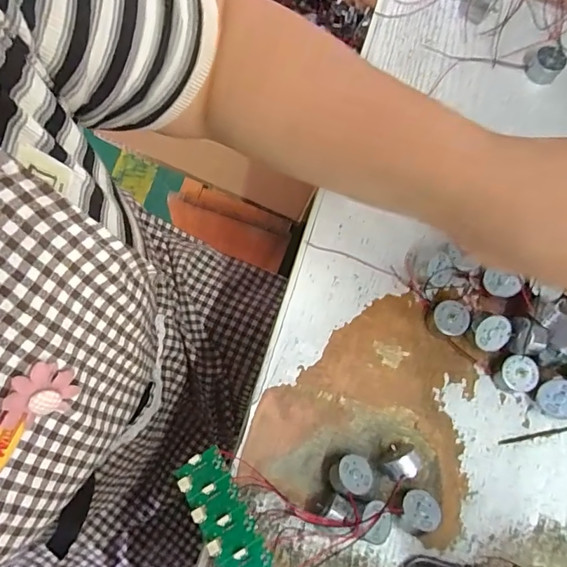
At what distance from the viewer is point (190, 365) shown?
1.373ft

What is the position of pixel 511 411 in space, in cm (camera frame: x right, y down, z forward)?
(14.9, 8.5, 29.6)

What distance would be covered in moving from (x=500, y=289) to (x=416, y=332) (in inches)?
2.38

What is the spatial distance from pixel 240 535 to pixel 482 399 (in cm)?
17.7

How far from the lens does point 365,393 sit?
29.1cm

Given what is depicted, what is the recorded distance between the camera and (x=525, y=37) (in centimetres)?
37.8

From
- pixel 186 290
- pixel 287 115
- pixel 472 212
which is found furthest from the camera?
pixel 186 290

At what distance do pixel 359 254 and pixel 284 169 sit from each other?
77 mm

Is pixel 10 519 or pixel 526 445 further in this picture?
pixel 526 445

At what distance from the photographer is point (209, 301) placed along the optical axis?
439 millimetres

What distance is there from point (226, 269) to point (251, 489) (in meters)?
0.241

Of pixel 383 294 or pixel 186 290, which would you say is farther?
pixel 186 290

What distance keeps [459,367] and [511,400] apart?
0.128 ft

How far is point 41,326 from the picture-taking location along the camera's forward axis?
0.658 feet

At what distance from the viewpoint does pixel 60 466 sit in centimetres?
23.2

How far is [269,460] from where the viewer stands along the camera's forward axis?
27.0 centimetres

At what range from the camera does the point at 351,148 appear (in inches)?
9.39

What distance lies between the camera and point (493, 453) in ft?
0.940

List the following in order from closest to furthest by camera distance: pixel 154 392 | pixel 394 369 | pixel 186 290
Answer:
pixel 394 369 < pixel 154 392 < pixel 186 290

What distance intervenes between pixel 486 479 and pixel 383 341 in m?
0.107

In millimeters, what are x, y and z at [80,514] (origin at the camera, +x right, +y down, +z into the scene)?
(-170, 193, 347)

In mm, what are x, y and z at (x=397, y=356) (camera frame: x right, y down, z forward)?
(76, 49, 300)

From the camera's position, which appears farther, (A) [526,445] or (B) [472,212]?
(A) [526,445]
